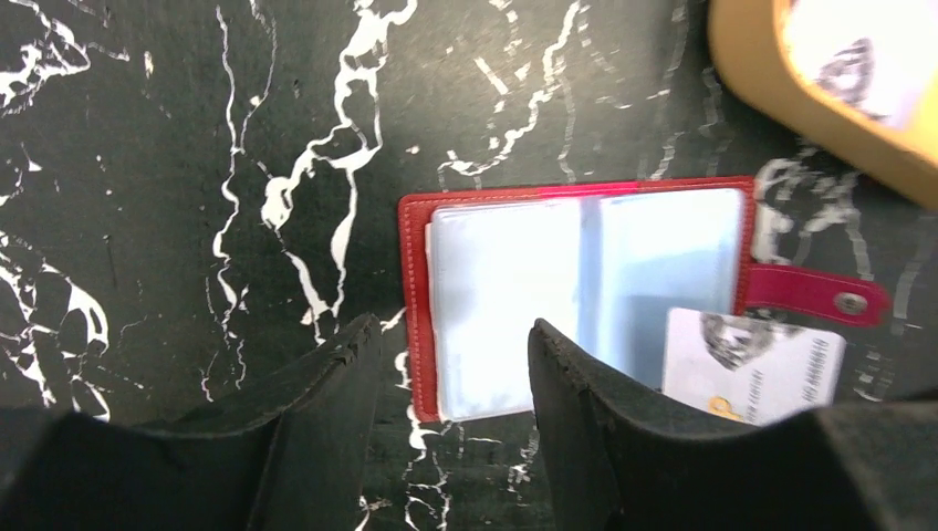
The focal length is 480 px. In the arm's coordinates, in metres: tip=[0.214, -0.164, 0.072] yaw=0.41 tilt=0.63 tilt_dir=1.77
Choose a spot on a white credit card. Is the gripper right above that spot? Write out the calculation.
White credit card: pixel (750, 367)
Where the gripper would land: (436, 283)
Offset right in the image: about 0.109 m
Offset up in the image: about -0.022 m
Image right, in the arm's axes = (cos(yaw), sin(yaw)) = (cos(0.41), sin(0.41)) = (0.917, 0.399)
Image up, in the arm's axes = (-sin(yaw), cos(yaw)) = (-0.399, 0.917)
Move = offset right * image right + offset up * image up = 0.109 * (0.917, 0.399) + (-0.022) * (-0.399, 0.917) = (0.109, 0.023) m
Target = tip + move = (0.214, -0.164) + (0.109, 0.023) = (0.323, -0.141) m
Distance to move = sqrt(0.109^2 + 0.023^2) = 0.111 m
Lined up (within 0.02 m)? 0.111 >= 0.02, so no
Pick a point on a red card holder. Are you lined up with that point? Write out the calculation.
Red card holder: pixel (835, 298)
Where the gripper would land: (436, 283)
Offset right in the image: about 0.179 m
Offset up in the image: about -0.010 m
Image right, in the arm's axes = (cos(yaw), sin(yaw)) = (cos(0.41), sin(0.41)) = (0.917, 0.399)
Image up, in the arm's axes = (-sin(yaw), cos(yaw)) = (-0.399, 0.917)
Move = offset right * image right + offset up * image up = 0.179 * (0.917, 0.399) + (-0.010) * (-0.399, 0.917) = (0.168, 0.062) m
Target = tip + move = (0.214, -0.164) + (0.168, 0.062) = (0.382, -0.102) m
Distance to move = sqrt(0.168^2 + 0.062^2) = 0.179 m
Lined up (within 0.02 m)? 0.179 >= 0.02, so no
